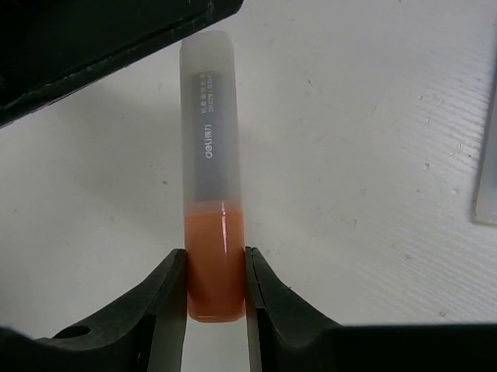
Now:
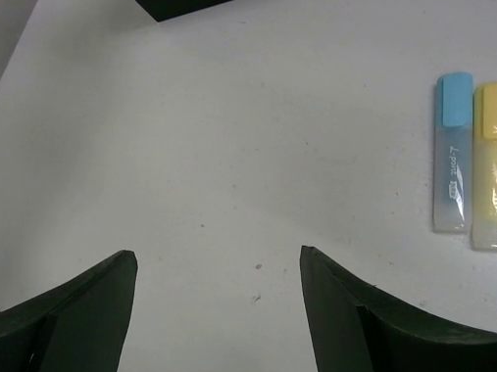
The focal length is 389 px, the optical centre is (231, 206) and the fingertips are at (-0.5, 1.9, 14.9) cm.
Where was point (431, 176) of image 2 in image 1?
[480, 144]
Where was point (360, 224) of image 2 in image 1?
[371, 201]
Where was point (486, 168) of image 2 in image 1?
out of view
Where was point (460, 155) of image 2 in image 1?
out of view
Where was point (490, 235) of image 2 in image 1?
out of view
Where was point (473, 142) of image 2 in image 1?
out of view
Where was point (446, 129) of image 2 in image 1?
out of view
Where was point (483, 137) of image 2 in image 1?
out of view
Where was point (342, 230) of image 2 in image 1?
[347, 207]
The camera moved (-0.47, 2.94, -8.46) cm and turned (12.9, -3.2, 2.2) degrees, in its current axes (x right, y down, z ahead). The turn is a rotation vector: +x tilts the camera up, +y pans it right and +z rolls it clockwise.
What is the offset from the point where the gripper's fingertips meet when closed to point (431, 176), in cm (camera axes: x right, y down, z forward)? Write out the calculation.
In image 1: (480, 144)
Lens distortion: small
With the camera's turn undone = (480, 144) rotated by (-12.9, 3.2, -2.2) degrees = (507, 221)
Disparity in x = 507 - 431 = 76 px
Pixels from centre = 507 - 231 = 276 px
Depth = (focal length * move right - pixels from centre * move ahead) / disparity = (389 * (-0.47) - 276 * (-8.46)) / 76 = (-182.83 - (-2334.96)) / 76 = 2152.13 / 76 = 28.3 cm
Right of the camera ~ 14.7 cm
Down from the camera ~ -2.2 cm
From the fingertips = (right, down, depth) - fingertips = (14.7, -2.2, 28.3) - (-0.5, 1.9, 14.9) = (15.2, -4.1, 13.4) cm
Is that point where the fingertips would close? no
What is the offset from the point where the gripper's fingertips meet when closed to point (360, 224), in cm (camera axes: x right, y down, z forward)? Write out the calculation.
In image 1: (371, 201)
Lens distortion: small
With the camera's turn undone = (371, 201) rotated by (-12.9, 3.2, -2.2) degrees = (401, 285)
Disparity in y = 285 - 224 = 61 px
Pixels from centre = 285 - 206 = 79 px
Depth = (focal length * move down - pixels from centre * move ahead) / disparity = (389 * 2.94 - 79 * (-8.46)) / 61 = (1143.66 - (-668.34)) / 61 = 1812 / 61 = 29.7 cm
Right of the camera = (x - centre x) * depth / focal length = (360 - 231) * 29.7 / 389 = 9.8 cm
Down from the camera = (y - centre y) * depth / focal length = (224 - 206) * 29.7 / 389 = 1.4 cm
From the fingertips = (right, down, depth) - fingertips = (9.8, 1.4, 29.7) - (-0.5, 1.9, 14.9) = (10.3, -0.5, 14.8) cm
Is that point where the fingertips would close? no
